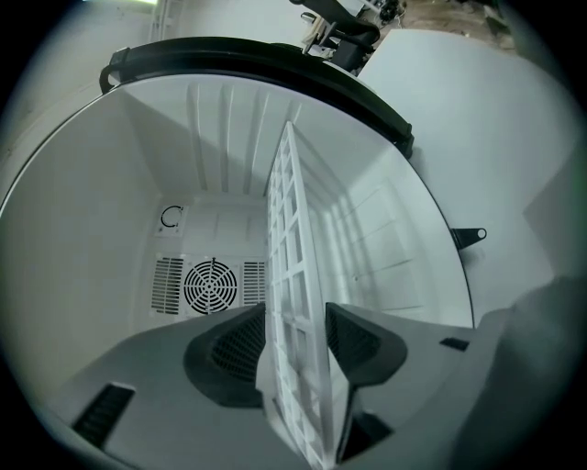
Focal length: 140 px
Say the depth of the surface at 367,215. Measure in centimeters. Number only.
23.5
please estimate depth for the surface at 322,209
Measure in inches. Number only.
12.0
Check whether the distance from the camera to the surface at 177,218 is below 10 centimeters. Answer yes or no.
No.
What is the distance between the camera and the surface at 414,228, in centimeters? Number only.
15.7
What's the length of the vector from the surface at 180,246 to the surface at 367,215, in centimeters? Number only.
33.7
